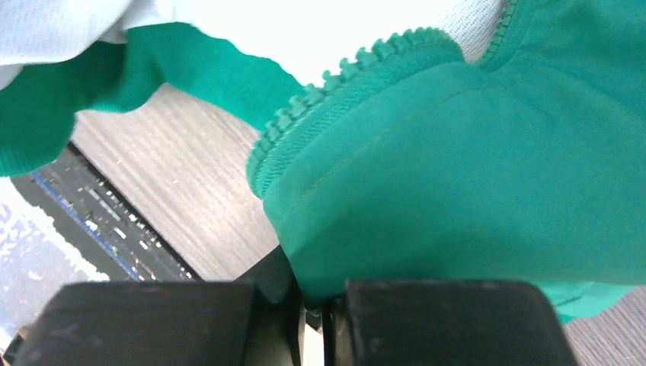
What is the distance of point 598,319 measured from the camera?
17.1 centimetres

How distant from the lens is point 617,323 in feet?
0.554

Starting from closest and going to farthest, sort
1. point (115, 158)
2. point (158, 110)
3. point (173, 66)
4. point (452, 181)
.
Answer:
point (452, 181) < point (173, 66) < point (158, 110) < point (115, 158)

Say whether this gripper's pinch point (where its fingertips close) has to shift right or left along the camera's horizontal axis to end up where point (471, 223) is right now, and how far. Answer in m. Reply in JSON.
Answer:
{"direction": "right", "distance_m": 0.039}

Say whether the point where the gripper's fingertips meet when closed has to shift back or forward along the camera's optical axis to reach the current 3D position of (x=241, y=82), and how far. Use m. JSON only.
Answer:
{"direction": "forward", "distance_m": 0.026}

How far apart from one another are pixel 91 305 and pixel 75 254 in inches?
14.72

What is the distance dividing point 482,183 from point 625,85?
0.067 m

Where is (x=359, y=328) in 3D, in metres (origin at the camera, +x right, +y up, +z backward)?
(0.004, -0.014, -0.032)

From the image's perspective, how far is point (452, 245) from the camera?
0.250 feet

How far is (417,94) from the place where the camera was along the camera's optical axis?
83 mm

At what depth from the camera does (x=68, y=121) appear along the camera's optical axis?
161mm

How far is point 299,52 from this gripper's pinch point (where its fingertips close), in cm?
8.1

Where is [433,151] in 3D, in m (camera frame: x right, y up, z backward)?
(0.028, 0.009, -0.079)

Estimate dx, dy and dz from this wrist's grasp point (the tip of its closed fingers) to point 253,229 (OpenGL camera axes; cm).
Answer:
(-4.3, -1.2, -8.1)

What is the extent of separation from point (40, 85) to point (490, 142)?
0.185m

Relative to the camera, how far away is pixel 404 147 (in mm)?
78

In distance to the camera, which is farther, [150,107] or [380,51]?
[150,107]

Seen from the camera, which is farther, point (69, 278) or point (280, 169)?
point (69, 278)

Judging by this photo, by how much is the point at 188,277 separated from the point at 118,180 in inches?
3.89

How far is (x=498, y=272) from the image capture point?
7.9 cm

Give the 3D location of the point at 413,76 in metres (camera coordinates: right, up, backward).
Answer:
(0.024, 0.028, -0.085)

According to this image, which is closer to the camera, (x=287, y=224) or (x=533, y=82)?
(x=287, y=224)

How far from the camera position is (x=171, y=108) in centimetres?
20.9

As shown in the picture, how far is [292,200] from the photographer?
0.081 meters

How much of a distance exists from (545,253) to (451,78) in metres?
0.051

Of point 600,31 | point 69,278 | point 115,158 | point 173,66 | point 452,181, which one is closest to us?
point 452,181

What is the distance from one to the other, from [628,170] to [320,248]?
91mm
